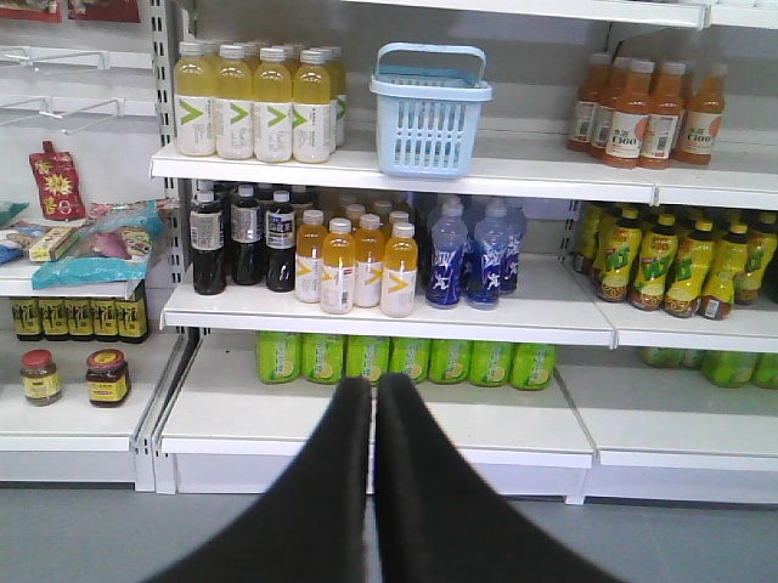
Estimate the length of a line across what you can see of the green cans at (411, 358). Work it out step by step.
Physical size ≈ 8.8 cm
Endpoints: (390, 356), (428, 361)
Apparent size = √((428 − 390)² + (361 − 356)²) = 38 px
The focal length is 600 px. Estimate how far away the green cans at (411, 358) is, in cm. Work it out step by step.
Depth = focal length × physical size ÷ apparent size = 600 × 8.8 ÷ 38 = 138.9 cm
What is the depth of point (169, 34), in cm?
128.0
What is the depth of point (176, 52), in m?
1.289
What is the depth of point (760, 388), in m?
1.493
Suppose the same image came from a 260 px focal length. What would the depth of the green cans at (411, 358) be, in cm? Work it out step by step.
Depth = focal length × physical size ÷ apparent size = 260 × 8.8 ÷ 38 = 60.2 cm
